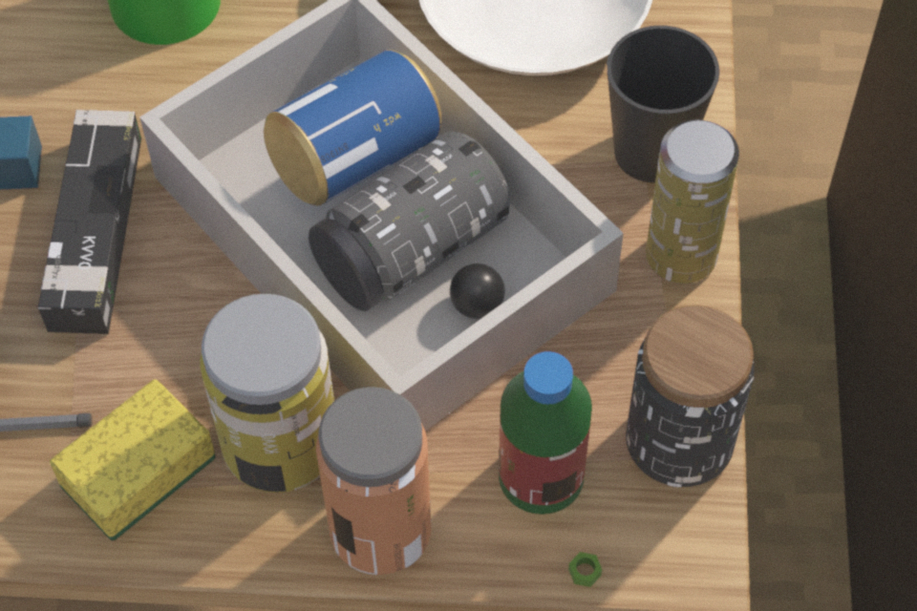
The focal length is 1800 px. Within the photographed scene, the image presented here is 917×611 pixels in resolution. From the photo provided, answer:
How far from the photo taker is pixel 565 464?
1.158 m

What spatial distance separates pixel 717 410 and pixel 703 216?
0.162 m

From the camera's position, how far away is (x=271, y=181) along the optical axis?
4.458ft

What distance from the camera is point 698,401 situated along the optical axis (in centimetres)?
112.2

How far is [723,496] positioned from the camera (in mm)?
1221

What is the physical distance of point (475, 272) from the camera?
4.159 feet

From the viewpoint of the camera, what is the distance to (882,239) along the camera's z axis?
6.568 ft

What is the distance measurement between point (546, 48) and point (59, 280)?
16.77 inches

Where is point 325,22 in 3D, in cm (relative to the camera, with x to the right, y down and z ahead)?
(-10.1, -21.4, 135.7)

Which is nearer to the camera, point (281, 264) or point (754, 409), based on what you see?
point (281, 264)

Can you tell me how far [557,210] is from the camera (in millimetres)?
1286

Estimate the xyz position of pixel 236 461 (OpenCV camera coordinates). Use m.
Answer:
(-0.148, 0.104, 1.198)

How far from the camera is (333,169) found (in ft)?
4.080

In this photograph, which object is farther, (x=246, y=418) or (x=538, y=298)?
(x=538, y=298)

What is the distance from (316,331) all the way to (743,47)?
1.526m

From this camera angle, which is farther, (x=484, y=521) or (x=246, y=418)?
(x=484, y=521)

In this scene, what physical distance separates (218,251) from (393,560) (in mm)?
293
